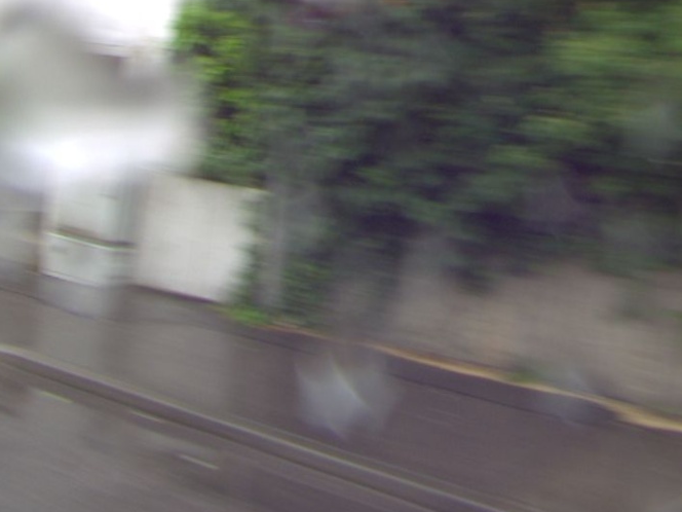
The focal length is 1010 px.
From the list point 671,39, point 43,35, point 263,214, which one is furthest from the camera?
point 43,35

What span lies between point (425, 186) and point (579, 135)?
1.35 meters

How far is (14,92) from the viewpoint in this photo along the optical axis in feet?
44.8

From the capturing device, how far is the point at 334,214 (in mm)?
7812

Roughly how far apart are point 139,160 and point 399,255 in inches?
109

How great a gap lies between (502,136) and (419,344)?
1.73 meters

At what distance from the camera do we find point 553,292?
7034 mm

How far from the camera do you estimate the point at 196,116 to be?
33.4ft

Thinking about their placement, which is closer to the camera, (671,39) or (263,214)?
(671,39)

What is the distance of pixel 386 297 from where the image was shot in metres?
7.76

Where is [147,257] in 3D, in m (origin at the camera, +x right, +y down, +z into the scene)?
(-1.73, 0.00, 9.25)

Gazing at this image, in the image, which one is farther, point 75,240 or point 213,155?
point 75,240

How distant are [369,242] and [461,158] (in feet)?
3.37

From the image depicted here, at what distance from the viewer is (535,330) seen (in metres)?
7.09

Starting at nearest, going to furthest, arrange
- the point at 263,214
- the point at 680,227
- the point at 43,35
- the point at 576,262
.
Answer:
the point at 680,227 < the point at 576,262 < the point at 263,214 < the point at 43,35

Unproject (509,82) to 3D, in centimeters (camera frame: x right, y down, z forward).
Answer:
(112, -110, 658)

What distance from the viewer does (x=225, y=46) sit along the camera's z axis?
32.8ft

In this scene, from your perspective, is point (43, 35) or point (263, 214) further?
point (43, 35)

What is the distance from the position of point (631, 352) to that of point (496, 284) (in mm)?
1027

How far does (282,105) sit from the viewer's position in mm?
8015

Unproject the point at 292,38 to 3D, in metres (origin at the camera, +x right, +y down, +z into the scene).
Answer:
(-0.37, -1.61, 7.67)

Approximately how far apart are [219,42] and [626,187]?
514 cm

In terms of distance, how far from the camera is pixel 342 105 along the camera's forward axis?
23.0ft
